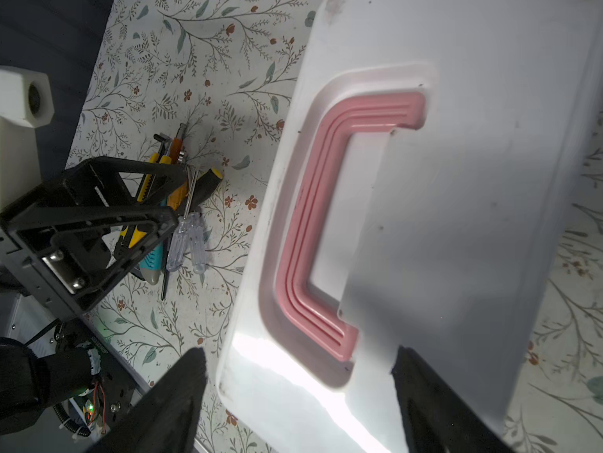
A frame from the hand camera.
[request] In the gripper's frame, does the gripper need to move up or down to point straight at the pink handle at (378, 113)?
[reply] Move the gripper up.
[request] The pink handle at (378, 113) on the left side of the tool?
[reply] no
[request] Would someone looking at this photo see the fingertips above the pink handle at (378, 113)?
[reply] No.
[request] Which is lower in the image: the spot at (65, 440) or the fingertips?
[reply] In the image, the spot at (65, 440) appears lower than the fingertips.
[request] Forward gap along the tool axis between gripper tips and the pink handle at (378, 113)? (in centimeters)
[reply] Still 8.2 cm.
